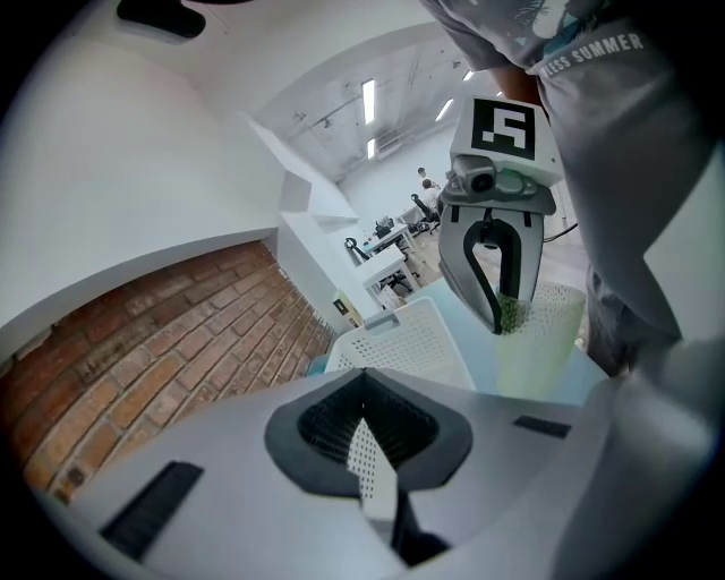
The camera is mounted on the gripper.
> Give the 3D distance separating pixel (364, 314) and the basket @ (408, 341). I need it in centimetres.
66.4 centimetres
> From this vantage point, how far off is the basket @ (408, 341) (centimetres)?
39.0 centimetres
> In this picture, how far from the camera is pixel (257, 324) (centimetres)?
58.0 centimetres
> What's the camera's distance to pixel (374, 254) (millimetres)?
3057 millimetres
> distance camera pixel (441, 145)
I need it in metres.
4.113 metres
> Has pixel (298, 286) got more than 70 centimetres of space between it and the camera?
Yep
